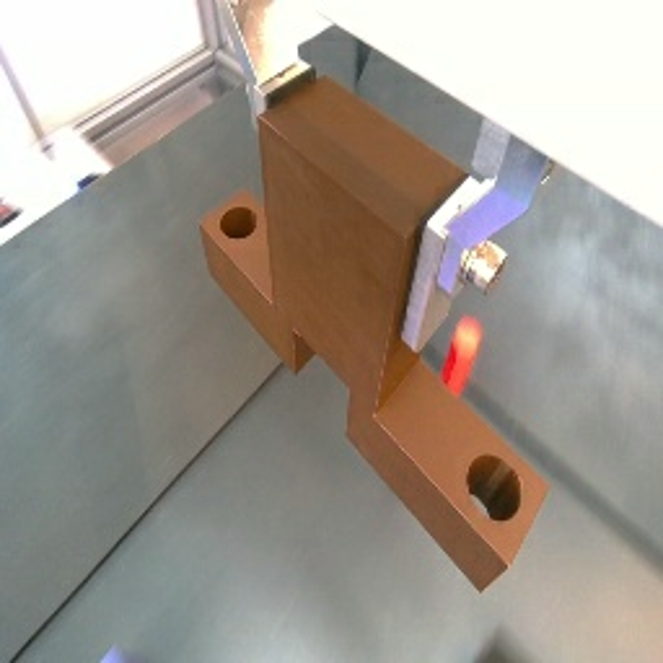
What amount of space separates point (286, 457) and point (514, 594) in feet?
0.732

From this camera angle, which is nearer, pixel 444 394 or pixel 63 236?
pixel 444 394

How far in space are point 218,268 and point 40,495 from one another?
0.764 ft

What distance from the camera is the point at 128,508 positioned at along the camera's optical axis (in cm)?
36.7

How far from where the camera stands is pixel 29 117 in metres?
0.632

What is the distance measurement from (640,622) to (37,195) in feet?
2.094

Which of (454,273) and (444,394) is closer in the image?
(454,273)

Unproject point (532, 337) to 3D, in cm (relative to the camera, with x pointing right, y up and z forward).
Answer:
(20.7, -0.3, 40.1)

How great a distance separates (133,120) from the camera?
71.9 cm

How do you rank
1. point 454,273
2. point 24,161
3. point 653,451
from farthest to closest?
point 24,161, point 653,451, point 454,273

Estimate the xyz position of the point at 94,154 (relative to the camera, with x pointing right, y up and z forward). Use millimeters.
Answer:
(-350, 207, 614)

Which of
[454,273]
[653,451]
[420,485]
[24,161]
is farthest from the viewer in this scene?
[24,161]

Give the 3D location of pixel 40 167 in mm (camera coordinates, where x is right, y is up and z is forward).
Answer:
(-308, 137, 436)

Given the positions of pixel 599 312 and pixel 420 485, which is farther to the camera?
pixel 599 312

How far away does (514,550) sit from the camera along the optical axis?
0.490 feet

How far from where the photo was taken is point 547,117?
0.064 meters

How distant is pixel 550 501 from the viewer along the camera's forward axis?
380 mm

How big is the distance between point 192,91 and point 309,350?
0.738 meters

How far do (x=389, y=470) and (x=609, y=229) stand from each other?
1.049 feet

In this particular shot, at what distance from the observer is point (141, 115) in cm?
73.0

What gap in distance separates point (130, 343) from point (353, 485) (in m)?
0.229

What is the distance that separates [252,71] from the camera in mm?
140

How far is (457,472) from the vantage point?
16.3 cm
